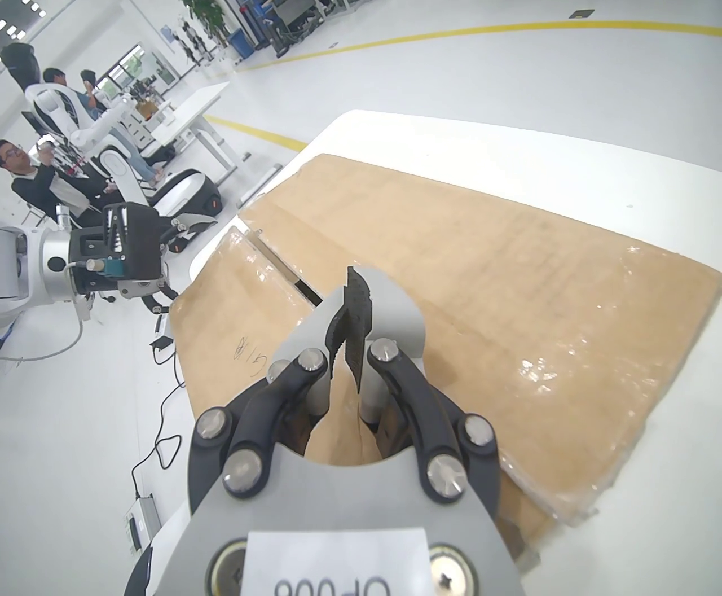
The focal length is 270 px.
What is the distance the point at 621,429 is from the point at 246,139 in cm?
318.4

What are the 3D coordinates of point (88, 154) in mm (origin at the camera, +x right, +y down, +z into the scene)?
(-1665, -866, 1628)

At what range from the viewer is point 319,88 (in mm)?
2483

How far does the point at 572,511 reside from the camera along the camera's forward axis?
77 mm

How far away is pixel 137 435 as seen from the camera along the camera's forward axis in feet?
4.352

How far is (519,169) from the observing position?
35.3 centimetres

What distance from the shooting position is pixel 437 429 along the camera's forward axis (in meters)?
0.065

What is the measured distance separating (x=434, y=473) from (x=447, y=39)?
2.741 metres

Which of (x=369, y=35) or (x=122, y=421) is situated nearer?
(x=122, y=421)

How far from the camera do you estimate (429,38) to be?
2.020 metres

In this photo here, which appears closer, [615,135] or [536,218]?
[536,218]

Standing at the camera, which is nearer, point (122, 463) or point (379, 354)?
point (379, 354)

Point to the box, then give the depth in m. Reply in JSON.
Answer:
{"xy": [480, 270], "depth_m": 0.138}

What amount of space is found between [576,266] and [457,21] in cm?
290.1

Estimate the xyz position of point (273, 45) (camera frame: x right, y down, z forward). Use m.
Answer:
(-1.146, -3.720, 3.929)

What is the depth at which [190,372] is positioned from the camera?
20.4 centimetres

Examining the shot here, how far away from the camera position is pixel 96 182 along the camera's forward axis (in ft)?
6.011

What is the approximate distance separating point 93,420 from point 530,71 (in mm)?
3211
